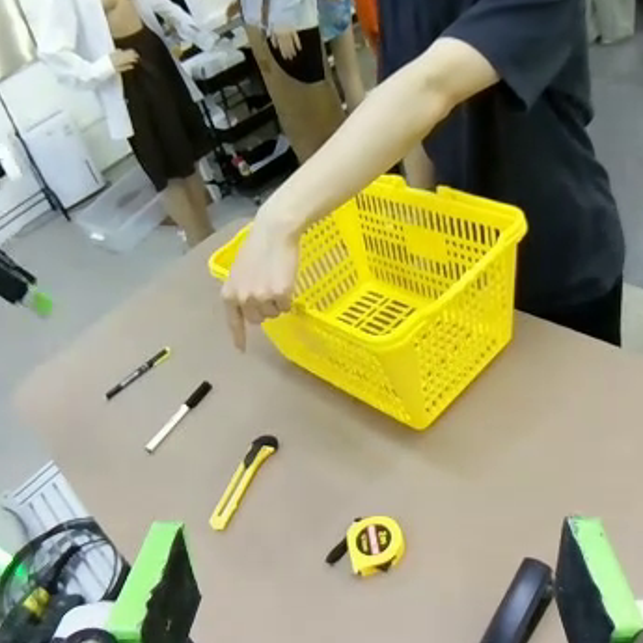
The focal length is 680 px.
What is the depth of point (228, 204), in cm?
345.0
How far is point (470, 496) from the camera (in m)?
0.718
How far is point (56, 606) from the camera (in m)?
0.888
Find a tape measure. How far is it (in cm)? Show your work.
Position in the image: (375, 545)
Endpoints: (353, 570), (393, 518)
Size in the image = sqrt((393 - 353)^2 + (570 - 518)^2) = 66 px
Actual size: about 6.9 cm
Depth = focal length * actual size / size in the image = 680 * 6.9 / 66 = 71.1 cm
